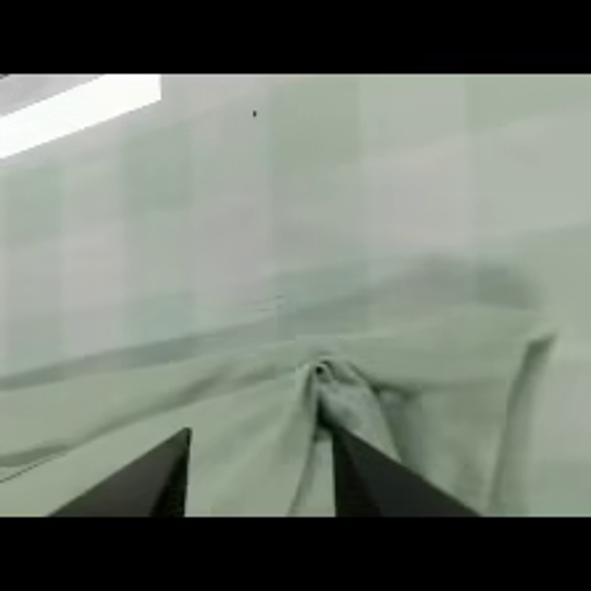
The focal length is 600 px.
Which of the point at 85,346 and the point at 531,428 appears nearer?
the point at 531,428

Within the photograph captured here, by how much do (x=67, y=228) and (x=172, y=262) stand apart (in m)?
0.068

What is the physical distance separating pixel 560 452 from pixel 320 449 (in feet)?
0.284

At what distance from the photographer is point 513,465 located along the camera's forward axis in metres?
0.212

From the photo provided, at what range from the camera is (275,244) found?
0.833ft

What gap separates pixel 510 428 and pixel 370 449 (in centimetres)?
6.8

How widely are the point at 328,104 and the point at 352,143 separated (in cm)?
2.1

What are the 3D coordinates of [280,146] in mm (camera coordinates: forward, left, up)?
(256, -10, 77)

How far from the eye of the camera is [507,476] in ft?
0.696

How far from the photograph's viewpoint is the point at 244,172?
0.862ft

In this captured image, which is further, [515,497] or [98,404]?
[98,404]

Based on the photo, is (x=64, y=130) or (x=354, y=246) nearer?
(x=354, y=246)

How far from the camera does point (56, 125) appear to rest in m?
0.315

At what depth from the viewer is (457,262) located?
0.221m

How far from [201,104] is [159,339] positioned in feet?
0.357

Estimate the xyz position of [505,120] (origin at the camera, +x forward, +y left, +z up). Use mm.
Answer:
(215, -88, 74)

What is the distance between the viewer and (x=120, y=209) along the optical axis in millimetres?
293

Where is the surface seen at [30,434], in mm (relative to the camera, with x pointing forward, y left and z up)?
(310, 116, -54)

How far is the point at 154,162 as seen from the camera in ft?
0.937

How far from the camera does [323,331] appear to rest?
243mm

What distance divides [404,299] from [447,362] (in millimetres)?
28
